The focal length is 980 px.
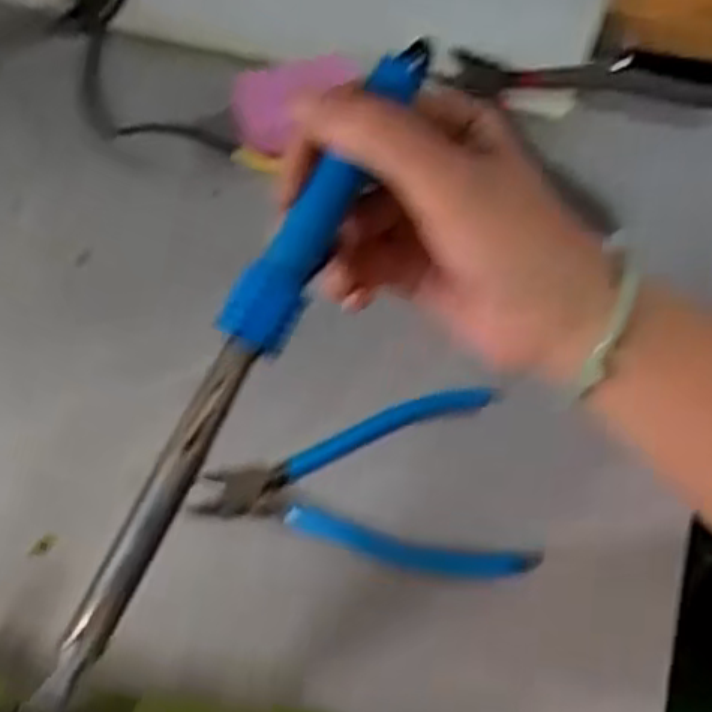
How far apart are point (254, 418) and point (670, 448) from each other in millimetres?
217

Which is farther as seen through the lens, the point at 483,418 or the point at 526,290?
the point at 483,418

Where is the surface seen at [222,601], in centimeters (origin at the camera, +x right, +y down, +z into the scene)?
(-5.9, 10.9, 43.0)

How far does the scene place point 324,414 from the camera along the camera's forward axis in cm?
50.7

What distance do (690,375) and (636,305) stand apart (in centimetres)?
3.2

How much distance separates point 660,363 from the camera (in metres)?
0.347

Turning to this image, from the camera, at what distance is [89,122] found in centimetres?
64.7

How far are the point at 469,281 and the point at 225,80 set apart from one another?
1.314 feet

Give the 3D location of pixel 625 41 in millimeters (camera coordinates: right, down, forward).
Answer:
(187, -218, 694)

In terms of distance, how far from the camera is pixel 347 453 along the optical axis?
463 mm

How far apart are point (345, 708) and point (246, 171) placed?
34.3cm

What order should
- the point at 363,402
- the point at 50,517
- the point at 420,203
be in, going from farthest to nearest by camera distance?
the point at 363,402, the point at 50,517, the point at 420,203

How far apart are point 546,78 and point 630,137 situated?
0.067 m

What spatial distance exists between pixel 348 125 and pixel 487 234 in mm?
62

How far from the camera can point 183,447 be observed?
33.1 centimetres

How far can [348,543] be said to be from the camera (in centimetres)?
43.5

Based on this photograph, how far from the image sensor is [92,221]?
23.22 inches

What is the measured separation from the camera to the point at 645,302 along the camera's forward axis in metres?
0.343

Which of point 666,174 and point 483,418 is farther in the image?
point 666,174

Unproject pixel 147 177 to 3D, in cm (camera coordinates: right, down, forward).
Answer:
(-12.6, -10.8, 59.5)

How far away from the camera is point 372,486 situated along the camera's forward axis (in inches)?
17.84

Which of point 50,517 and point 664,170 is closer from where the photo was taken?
point 50,517

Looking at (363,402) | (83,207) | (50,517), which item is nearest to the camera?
(50,517)
